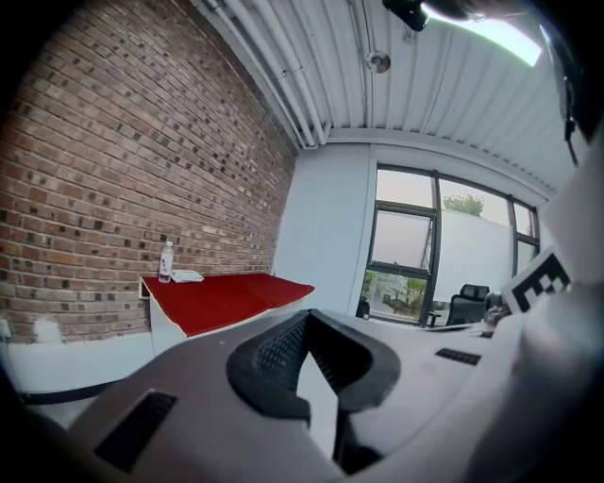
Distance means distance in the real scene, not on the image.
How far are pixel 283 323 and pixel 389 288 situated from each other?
2.07 m

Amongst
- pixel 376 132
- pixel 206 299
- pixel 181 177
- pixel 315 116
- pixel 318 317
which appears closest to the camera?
pixel 318 317

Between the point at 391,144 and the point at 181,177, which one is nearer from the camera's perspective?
the point at 181,177

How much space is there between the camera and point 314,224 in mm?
1760

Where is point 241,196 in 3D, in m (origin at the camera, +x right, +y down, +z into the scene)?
(-0.572, -0.402, 1.178)

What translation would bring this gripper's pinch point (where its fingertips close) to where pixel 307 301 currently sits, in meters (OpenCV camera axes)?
(0.015, 0.665, 1.523)

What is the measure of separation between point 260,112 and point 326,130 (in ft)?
3.16

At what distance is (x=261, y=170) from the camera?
1.36 meters

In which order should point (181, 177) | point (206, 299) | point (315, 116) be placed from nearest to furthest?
point (206, 299)
point (181, 177)
point (315, 116)

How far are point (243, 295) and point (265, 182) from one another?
1.19 metres

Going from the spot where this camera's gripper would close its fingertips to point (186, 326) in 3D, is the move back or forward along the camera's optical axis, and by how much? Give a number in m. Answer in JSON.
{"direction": "forward", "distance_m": 0.229}

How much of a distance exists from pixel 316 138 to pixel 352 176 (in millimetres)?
738

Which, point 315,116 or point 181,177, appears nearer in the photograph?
point 181,177

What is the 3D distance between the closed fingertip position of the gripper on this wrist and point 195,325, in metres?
0.50

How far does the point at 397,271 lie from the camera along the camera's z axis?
164.4 cm

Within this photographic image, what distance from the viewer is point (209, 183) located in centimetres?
86.6

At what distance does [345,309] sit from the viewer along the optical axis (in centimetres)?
148.0

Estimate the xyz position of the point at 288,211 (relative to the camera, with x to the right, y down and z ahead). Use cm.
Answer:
(-23.1, -40.9, 191.1)

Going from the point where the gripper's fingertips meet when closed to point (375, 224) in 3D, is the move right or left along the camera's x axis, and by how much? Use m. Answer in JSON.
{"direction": "right", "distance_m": 0.928}

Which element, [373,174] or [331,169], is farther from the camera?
[331,169]

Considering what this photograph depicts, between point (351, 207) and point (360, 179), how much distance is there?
0.40 m

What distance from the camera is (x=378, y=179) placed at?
1.90 meters

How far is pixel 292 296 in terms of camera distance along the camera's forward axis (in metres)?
0.98

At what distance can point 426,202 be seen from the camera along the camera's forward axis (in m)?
1.65

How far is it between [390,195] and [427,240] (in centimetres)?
81.4

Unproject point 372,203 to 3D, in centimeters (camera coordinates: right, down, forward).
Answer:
(80.0, -45.9, 158.1)

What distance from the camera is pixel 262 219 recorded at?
5.002 feet
